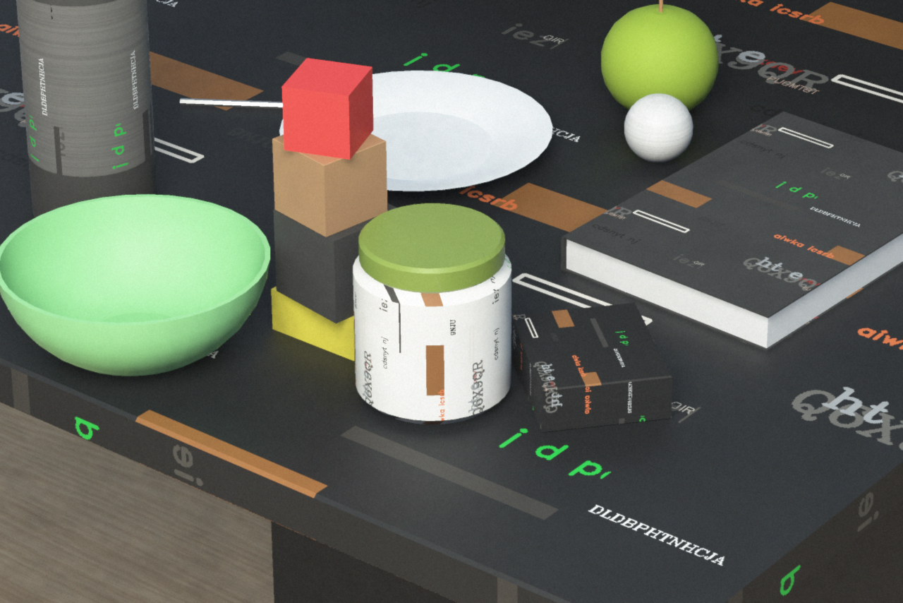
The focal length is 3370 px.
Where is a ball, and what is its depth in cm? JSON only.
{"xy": [658, 128], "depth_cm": 206.8}
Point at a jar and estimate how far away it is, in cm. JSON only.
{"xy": [432, 313], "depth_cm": 178.2}
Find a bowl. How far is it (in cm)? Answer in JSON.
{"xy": [134, 281], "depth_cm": 193.8}
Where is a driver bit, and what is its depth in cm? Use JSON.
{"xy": [231, 103], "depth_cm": 216.7}
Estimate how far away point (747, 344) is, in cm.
189.5
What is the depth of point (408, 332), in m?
1.789
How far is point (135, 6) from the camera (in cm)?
196.4
